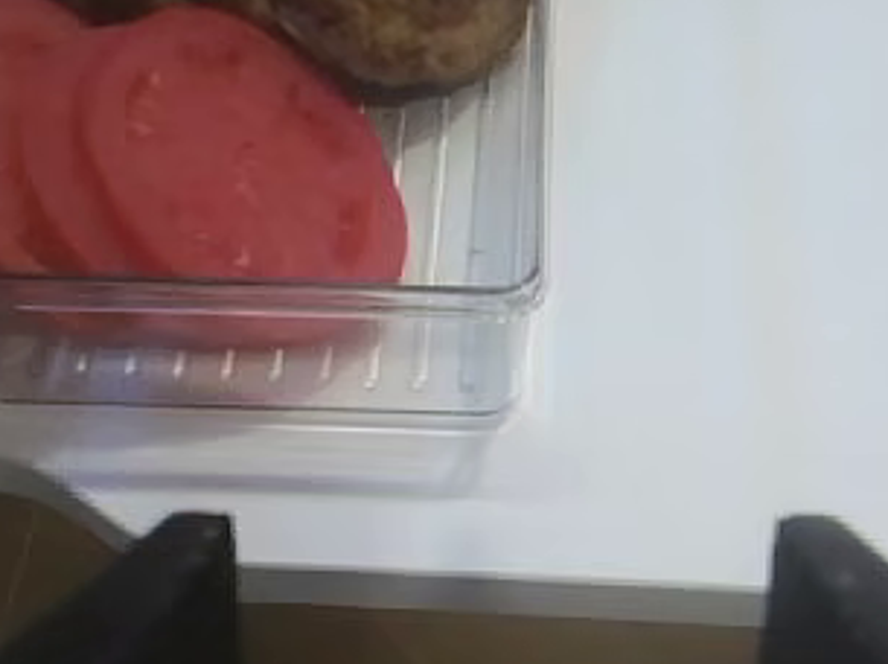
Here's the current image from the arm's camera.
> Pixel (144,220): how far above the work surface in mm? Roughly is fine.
46 mm
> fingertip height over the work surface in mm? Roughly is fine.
154 mm
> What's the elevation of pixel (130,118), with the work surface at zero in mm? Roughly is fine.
49 mm
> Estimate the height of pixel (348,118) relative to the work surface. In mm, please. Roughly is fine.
19 mm
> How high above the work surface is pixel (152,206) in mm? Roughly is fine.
45 mm
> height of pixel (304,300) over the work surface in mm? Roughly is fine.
44 mm
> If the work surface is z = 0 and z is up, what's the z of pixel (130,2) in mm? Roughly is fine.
44 mm
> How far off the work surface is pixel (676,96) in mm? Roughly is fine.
0 mm
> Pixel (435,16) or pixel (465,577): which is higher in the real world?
pixel (435,16)
